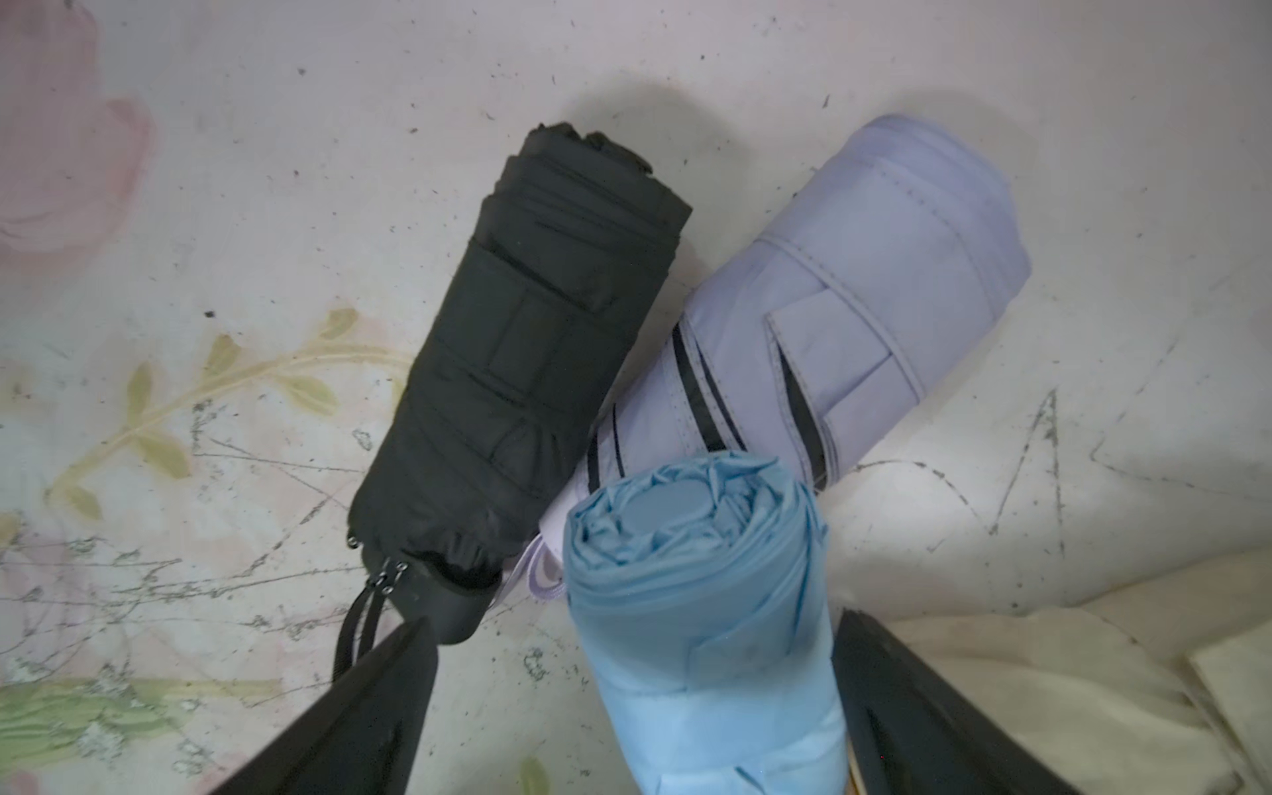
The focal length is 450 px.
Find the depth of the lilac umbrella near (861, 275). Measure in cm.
11.6 cm

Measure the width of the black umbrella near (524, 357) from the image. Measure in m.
0.055 m

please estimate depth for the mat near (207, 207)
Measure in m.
0.183 m

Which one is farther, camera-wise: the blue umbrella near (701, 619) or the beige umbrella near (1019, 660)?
the beige umbrella

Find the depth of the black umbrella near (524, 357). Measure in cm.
12.4 cm

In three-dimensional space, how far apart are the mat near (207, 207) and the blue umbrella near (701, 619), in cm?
23.9 cm

